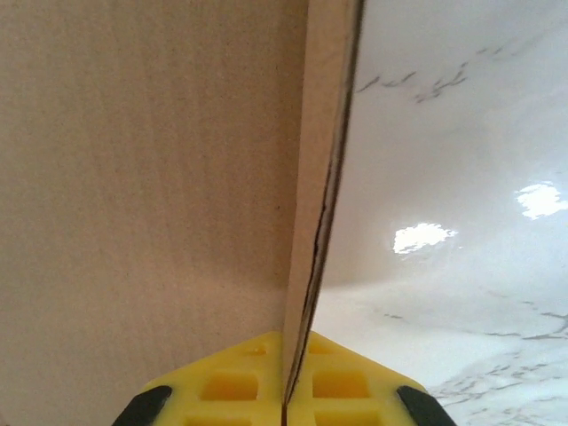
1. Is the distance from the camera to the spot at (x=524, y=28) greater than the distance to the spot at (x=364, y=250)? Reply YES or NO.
NO
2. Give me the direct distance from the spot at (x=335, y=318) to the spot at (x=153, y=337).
roughly 2.7 inches
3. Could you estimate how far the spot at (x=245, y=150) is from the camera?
roughly 3.5 inches
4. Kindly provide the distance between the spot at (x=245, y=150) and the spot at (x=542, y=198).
roughly 2.8 inches
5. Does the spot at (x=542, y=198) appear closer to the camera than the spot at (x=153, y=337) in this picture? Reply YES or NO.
YES
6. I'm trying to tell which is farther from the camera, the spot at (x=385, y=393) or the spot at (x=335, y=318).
the spot at (x=335, y=318)
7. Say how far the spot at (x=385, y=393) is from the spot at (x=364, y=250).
roughly 1.6 inches
